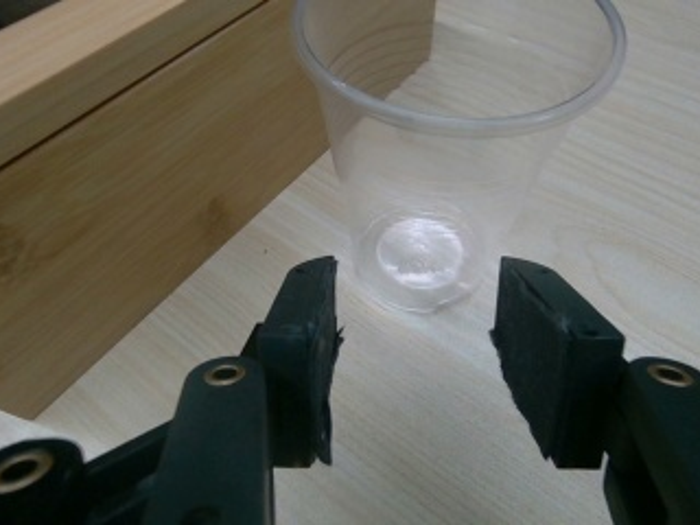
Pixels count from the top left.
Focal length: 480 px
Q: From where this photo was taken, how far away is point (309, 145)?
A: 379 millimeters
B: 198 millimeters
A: B
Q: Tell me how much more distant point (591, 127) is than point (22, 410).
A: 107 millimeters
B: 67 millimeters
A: B
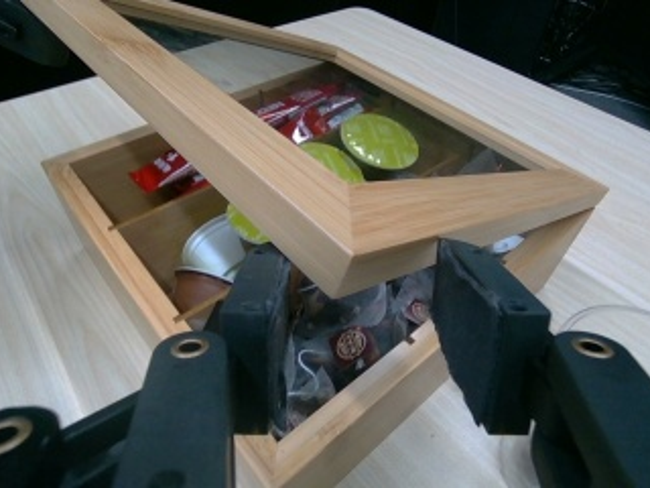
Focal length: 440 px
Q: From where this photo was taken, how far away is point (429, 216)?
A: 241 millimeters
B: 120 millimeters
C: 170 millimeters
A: B
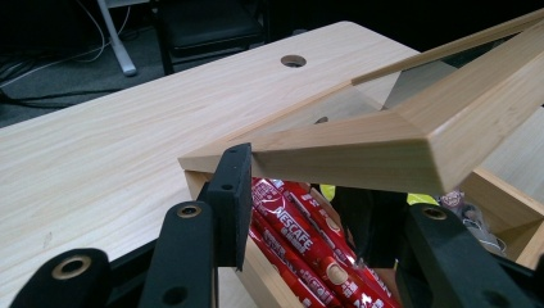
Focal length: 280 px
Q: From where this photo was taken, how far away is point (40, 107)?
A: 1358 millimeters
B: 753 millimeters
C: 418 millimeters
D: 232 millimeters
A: A
